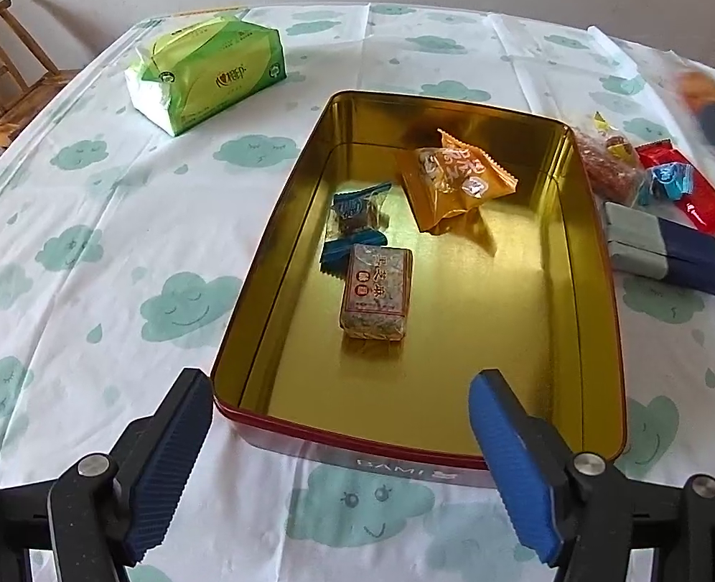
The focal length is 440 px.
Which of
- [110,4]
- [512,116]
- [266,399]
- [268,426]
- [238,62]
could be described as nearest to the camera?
[268,426]

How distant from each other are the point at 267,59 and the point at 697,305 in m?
0.415

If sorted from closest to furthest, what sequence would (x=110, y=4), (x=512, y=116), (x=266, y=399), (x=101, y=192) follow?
(x=266, y=399), (x=512, y=116), (x=101, y=192), (x=110, y=4)

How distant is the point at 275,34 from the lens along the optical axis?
0.361m

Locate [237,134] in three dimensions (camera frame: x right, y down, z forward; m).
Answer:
(-0.101, -0.131, 0.348)

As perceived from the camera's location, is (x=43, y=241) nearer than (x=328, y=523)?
No

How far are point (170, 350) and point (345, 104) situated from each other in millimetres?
202

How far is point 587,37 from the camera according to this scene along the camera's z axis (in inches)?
19.76

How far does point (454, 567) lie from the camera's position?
16.9 centimetres

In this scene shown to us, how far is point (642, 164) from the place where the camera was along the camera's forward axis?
12.90 inches

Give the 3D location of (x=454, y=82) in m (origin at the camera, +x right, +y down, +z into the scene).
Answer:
(0.098, -0.204, 0.397)

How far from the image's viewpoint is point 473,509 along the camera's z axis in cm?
18.4

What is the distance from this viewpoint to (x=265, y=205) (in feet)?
0.979

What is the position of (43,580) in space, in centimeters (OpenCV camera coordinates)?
(-16.0, 15.6, 14.9)

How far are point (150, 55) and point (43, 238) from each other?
0.606 feet

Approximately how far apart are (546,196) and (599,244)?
0.327 feet

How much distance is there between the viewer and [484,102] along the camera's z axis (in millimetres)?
377

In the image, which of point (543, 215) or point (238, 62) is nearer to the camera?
point (543, 215)

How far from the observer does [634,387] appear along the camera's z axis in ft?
0.704

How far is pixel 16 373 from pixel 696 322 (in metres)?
0.450

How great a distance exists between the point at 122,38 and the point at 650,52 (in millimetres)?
812

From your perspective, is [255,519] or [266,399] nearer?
[255,519]

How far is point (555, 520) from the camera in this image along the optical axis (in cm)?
6.5
